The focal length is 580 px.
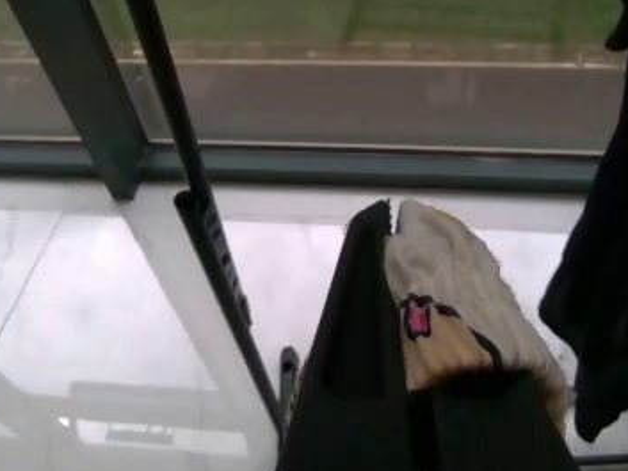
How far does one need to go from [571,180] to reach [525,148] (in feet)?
0.471

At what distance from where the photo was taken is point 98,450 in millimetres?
1152

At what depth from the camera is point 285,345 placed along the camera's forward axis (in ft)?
4.241

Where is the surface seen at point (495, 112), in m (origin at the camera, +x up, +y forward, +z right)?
(0.303, 1.404, 0.446)

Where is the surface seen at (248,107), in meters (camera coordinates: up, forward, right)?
(0.325, 1.474, -0.169)

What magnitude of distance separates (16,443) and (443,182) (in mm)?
1140

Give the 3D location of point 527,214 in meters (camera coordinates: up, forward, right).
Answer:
(0.054, 1.471, 0.551)

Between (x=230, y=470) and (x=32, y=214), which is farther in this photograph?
(x=32, y=214)

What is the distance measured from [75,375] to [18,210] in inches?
22.22

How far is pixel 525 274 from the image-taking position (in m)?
1.357

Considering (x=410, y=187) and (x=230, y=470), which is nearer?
(x=230, y=470)

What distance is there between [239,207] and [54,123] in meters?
0.540

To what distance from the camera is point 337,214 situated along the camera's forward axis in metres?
1.516

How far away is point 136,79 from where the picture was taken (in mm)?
1449

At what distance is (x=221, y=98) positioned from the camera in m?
1.460

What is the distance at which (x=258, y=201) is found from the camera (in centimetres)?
156.6

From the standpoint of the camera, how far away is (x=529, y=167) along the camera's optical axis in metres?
1.480

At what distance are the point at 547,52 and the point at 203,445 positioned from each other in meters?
1.112

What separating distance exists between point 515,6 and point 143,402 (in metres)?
1.136

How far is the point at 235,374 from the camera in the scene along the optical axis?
4.100 ft
